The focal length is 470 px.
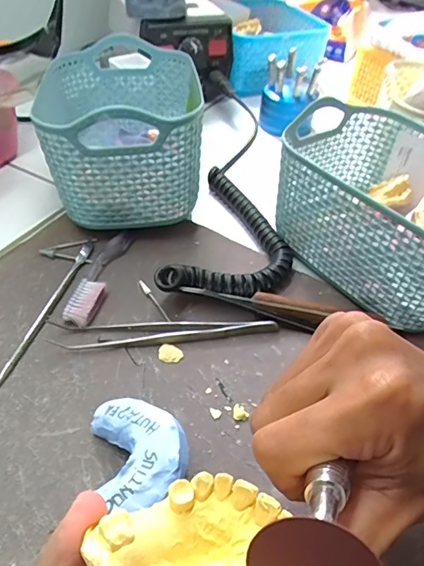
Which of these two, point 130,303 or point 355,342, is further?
point 130,303

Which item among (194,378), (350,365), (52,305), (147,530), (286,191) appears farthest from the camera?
(286,191)

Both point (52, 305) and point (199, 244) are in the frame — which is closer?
point (52, 305)

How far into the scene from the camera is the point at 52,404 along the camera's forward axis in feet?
0.855

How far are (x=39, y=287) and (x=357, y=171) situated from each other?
0.278m

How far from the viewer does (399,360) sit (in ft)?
0.527

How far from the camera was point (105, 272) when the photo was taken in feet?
1.138

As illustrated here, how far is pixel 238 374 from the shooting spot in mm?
286

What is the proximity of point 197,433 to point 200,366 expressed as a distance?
0.047m

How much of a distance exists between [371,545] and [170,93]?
40.7cm

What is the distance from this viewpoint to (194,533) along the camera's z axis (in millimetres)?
144

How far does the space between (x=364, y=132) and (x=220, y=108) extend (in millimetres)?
213

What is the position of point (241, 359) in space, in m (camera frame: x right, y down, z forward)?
(0.019, 0.049, 0.295)

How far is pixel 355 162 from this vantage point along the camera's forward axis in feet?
1.344

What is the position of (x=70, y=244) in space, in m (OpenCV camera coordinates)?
(-0.108, -0.029, 0.360)

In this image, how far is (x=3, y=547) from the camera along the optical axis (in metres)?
0.204

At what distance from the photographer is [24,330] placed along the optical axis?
0.298m

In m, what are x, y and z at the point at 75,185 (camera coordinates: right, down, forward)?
(-0.094, -0.066, 0.330)

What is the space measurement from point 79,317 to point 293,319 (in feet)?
0.464

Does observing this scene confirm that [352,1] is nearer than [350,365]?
No

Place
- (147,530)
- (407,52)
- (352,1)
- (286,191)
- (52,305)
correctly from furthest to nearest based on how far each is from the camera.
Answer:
1. (352,1)
2. (407,52)
3. (286,191)
4. (52,305)
5. (147,530)

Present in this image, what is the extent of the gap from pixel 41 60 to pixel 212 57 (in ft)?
0.631

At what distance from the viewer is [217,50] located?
52.3 cm
